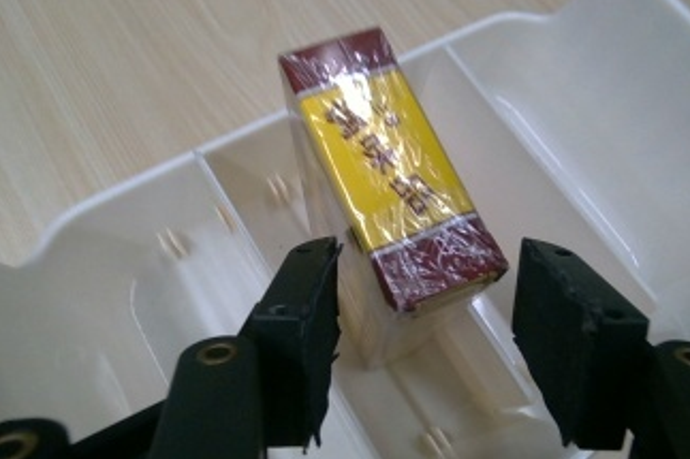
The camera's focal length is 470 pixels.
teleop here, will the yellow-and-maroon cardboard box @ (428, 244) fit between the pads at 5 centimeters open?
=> yes
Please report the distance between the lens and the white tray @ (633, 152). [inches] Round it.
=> Estimated at 8 inches.
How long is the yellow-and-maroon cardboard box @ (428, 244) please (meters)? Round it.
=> I make the yellow-and-maroon cardboard box @ (428, 244) about 0.06 meters.
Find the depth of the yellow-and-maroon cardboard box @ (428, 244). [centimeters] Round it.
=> I'd estimate 9 centimeters.
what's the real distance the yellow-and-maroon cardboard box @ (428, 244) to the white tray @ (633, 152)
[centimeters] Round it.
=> I'd say 16 centimeters.
